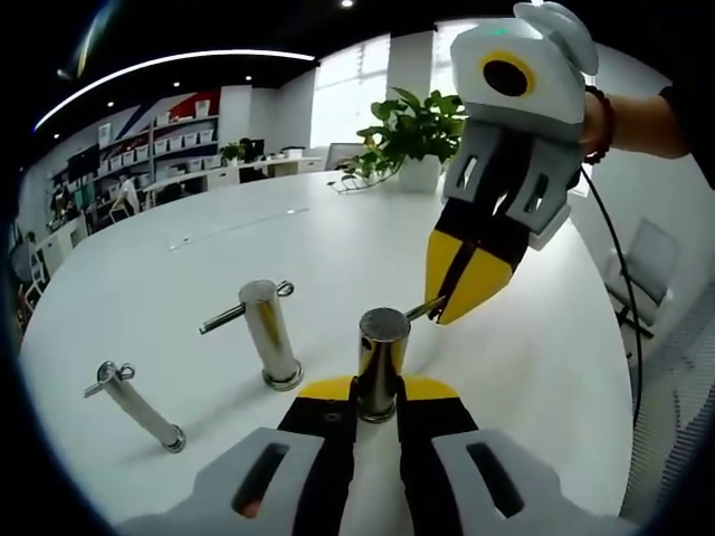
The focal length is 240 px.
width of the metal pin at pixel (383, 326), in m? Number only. 0.02
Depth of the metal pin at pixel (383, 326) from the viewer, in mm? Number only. 90
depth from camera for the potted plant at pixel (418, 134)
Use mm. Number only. 597
